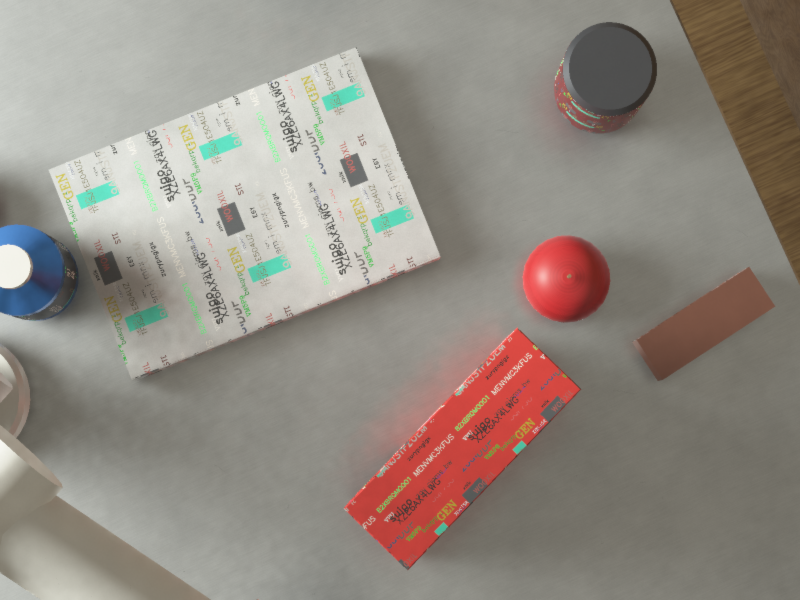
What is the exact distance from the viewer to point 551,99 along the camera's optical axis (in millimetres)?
2066

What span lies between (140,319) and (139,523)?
0.498 feet

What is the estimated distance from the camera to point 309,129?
80.14 inches

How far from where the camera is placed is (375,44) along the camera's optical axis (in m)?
2.069

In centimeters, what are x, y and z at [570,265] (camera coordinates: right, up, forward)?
(12.2, 2.5, 200.2)

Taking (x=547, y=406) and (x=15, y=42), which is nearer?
(x=547, y=406)

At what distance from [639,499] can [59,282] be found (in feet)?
1.489

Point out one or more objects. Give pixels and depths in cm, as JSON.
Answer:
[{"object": "can", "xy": [605, 77], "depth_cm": 194.4}, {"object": "block", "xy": [703, 324], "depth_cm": 201.8}]

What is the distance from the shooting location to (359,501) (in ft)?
6.059

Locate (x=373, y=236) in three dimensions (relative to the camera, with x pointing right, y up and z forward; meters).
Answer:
(-0.019, 0.046, 2.032)

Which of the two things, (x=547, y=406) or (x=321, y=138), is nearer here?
(x=547, y=406)

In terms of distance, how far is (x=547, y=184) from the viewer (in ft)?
6.769

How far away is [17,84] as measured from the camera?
6.783 ft

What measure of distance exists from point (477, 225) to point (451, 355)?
98mm

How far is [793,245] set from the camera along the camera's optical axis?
2931 millimetres

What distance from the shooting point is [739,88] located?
2939 mm

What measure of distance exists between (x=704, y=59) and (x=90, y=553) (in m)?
1.462
